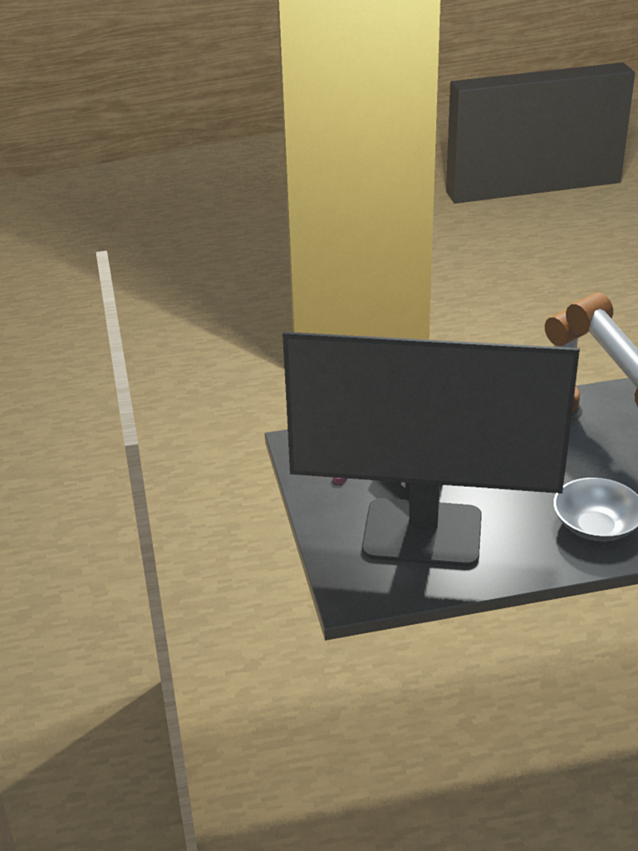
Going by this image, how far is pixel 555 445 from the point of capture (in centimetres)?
215.7

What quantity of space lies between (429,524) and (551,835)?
2.636 ft

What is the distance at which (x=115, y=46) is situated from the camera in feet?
16.951

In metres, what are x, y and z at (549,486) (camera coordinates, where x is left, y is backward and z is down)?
(-0.419, -2.214, 0.111)

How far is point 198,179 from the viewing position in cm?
527.2

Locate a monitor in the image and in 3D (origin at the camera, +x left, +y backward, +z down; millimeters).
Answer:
(428, 429), at (-195, -2176, 7)

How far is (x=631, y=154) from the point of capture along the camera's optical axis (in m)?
5.364

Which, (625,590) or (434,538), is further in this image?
(625,590)

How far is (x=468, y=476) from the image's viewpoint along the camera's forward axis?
2227 millimetres

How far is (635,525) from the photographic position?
228.5 centimetres

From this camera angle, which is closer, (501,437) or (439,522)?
(501,437)

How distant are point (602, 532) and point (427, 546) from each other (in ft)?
1.107

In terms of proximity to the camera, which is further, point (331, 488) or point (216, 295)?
point (216, 295)

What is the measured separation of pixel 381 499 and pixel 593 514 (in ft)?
1.348

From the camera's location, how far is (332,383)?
214.7cm

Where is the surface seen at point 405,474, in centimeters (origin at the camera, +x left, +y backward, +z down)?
(-16.0, -224.5, 9.0)

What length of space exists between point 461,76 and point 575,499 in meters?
3.912

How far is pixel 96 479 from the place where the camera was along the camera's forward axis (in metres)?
3.632
